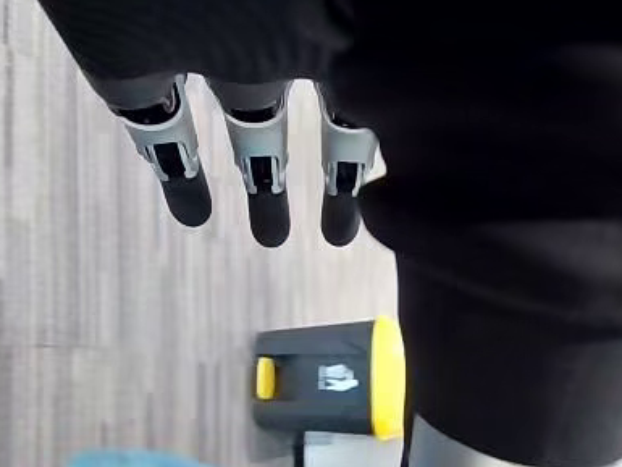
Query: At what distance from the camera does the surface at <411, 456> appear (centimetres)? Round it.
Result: 8 centimetres.
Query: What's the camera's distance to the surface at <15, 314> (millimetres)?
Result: 760 millimetres.
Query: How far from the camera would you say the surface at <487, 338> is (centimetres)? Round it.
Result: 6 centimetres.
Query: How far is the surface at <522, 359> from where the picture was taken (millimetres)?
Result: 59 millimetres.
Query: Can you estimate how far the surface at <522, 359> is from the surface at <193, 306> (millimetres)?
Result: 1108 millimetres.
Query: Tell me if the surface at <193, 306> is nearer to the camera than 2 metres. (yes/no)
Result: Yes.
